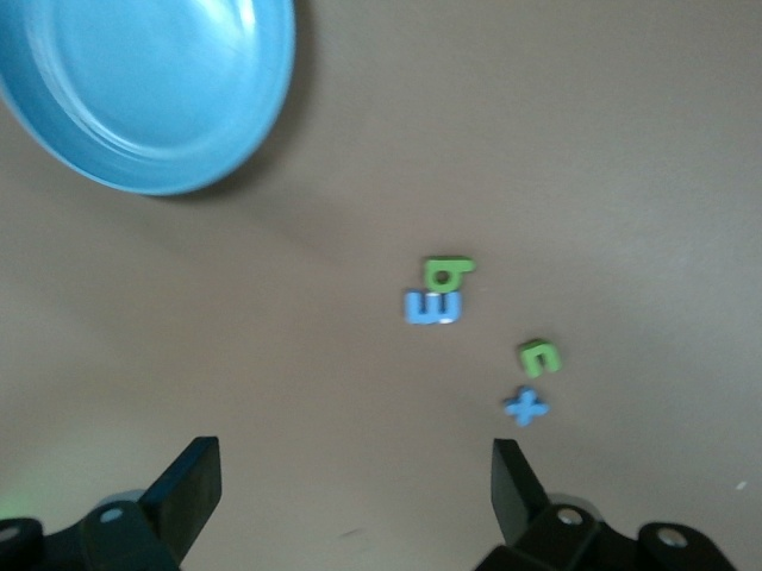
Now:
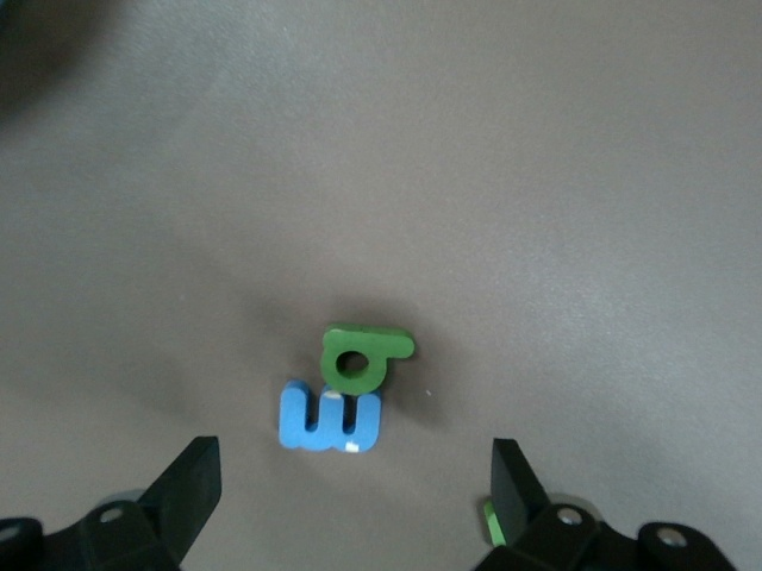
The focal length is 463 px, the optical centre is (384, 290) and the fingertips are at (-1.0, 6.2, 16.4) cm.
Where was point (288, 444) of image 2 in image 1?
[411, 322]
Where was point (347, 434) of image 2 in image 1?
[442, 314]
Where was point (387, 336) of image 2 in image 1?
[460, 260]
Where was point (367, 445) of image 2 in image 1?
[454, 318]
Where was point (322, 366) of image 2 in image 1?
[425, 280]
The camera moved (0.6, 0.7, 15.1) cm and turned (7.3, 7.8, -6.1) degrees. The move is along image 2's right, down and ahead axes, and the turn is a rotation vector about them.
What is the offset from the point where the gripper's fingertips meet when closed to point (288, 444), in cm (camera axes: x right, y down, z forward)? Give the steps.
In image 1: (411, 322)
Lens distortion: small
With the camera's turn undone = (411, 322) rotated by (-7.3, -7.8, 6.1) degrees = (341, 382)
Disparity in y = 382 - 444 = -62 px
Pixels from centre = 382 - 290 = 92 px
Depth = (focal length * move down - pixels from centre * move ahead) / disparity = (463 * 0.7 - 92 * 15.1) / (-62) = (324.1 - 1389.2) / (-62) = -1065.1 / (-62) = 17.2 cm
Right of the camera = (x - centre x) * depth / focal length = (288 - 384) * 17.2 / 463 = -3.6 cm
Down from the camera = (y - centre y) * depth / focal length = (444 - 290) * 17.2 / 463 = 5.7 cm
Offset = (right, down, depth) - fingertips = (-3.6, 5.7, 17.2) - (-1.0, 6.2, 16.4) = (-2.6, -0.5, 0.8) cm
If I closed now, would that point be between the fingertips? maybe
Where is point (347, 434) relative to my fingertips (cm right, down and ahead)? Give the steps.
In image 1: (442, 314)
Lens distortion: small
With the camera's turn undone = (442, 314) rotated by (-7.3, -7.8, 6.1) degrees = (373, 376)
Disparity in y = 376 - 434 = -58 px
Pixels from centre = 376 - 290 = 86 px
Depth = (focal length * move down - pixels from centre * move ahead) / disparity = (463 * 0.7 - 86 * 15.1) / (-58) = (324.1 - 1298.6) / (-58) = -974.5 / (-58) = 16.8 cm
Right of the camera = (x - centre x) * depth / focal length = (347 - 384) * 16.8 / 463 = -1.3 cm
Down from the camera = (y - centre y) * depth / focal length = (434 - 290) * 16.8 / 463 = 5.2 cm
Offset = (right, down, depth) - fingertips = (-1.3, 5.2, 16.8) - (-1.0, 6.2, 16.4) = (-0.3, -1.0, 0.4) cm
If I closed now, would that point be between the fingertips? yes
